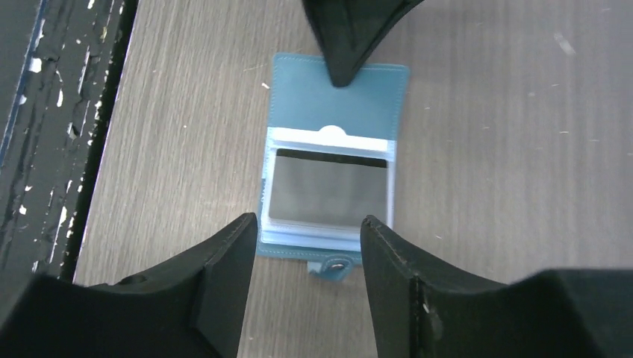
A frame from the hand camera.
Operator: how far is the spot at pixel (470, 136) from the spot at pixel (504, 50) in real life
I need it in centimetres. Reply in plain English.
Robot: roughly 9 cm
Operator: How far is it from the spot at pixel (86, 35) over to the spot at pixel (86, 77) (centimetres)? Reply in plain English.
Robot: That's roughly 4 cm.
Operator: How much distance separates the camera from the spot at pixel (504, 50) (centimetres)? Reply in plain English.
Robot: Somewhere near 28 cm.
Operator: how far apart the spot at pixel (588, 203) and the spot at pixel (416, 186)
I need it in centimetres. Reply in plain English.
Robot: Around 15 cm, point to point.
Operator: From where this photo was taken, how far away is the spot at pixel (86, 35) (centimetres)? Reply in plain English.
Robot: 26 cm or so.
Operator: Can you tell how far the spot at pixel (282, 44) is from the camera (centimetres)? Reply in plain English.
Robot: The spot at pixel (282, 44) sits about 27 cm away.
